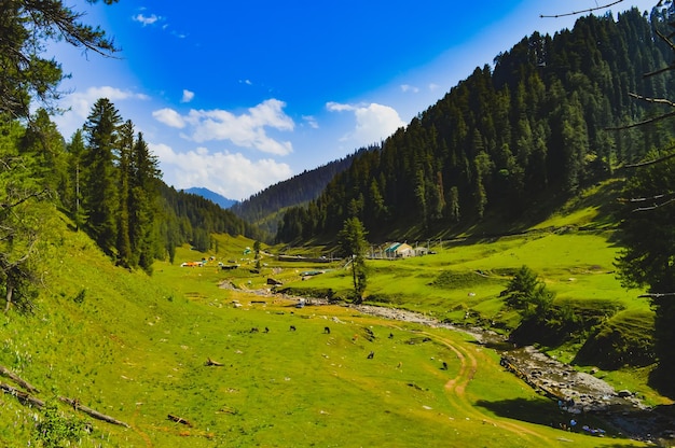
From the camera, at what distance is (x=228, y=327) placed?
4778 cm

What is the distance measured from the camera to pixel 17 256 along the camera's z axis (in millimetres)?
21734

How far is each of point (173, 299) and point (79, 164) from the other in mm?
30294

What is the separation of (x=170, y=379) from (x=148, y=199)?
4889 centimetres

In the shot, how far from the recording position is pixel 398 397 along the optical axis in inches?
1268

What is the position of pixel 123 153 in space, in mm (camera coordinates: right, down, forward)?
(-31747, -10476, 61344)

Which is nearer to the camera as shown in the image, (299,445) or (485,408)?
(299,445)

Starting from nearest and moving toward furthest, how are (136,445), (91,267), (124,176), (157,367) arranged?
(136,445) → (157,367) → (91,267) → (124,176)

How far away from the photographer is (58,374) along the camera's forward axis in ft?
67.3

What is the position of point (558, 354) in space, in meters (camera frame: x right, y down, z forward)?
(27.79, 16.51, 52.12)

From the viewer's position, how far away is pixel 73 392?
1962cm

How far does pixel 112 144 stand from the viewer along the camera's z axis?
60.6m

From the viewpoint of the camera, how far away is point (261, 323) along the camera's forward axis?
176 feet

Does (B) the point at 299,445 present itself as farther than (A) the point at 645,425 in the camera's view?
No

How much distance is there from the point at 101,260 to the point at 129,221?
43.6ft

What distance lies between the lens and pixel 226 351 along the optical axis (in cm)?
3775

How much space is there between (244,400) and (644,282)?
1403 inches

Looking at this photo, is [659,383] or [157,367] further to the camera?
[659,383]

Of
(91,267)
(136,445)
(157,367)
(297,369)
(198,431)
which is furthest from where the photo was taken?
(91,267)

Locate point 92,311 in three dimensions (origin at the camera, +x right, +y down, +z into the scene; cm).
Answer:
(-1894, 679, 3194)

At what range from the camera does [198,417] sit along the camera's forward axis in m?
22.8

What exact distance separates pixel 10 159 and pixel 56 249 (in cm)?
2649

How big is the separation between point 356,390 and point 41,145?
2614 cm
